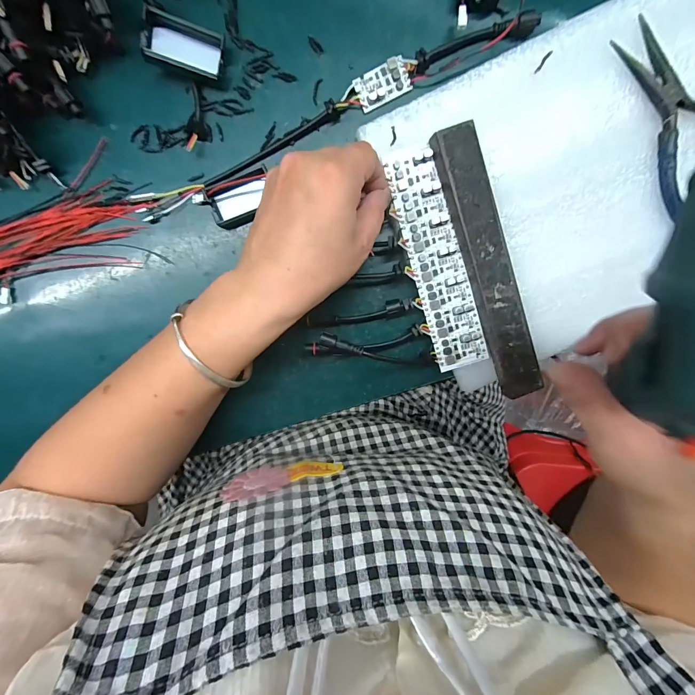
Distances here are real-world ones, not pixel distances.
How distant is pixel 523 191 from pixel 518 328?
0.342 ft

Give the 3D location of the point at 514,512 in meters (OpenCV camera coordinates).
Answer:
(0.099, 0.097, 0.202)

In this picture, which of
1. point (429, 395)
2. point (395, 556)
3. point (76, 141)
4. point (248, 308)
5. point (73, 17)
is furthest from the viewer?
point (429, 395)

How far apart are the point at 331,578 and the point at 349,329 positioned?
0.618 ft

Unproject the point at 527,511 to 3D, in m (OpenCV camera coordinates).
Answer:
(0.109, 0.100, 0.208)

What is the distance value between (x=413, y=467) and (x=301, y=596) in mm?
102

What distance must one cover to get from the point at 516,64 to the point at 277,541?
0.342 m

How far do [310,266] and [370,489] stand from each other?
132 mm

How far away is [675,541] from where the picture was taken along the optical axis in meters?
0.214

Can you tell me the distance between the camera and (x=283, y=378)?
30.2 centimetres

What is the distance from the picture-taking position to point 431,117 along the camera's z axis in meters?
0.251

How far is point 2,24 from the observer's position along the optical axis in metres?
0.209

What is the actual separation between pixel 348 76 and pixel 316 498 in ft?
0.978

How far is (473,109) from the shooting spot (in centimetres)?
24.9

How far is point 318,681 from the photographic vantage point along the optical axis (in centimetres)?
12.4

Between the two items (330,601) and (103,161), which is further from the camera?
(103,161)

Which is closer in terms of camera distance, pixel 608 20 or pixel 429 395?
pixel 608 20

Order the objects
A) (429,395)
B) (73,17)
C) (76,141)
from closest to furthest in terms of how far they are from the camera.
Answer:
(73,17)
(76,141)
(429,395)

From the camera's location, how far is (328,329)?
299mm

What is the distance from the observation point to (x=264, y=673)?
0.128 m

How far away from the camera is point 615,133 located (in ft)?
0.813

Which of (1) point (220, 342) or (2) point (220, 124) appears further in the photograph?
(2) point (220, 124)

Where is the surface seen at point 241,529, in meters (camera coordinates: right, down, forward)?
(-0.054, 0.092, 0.173)
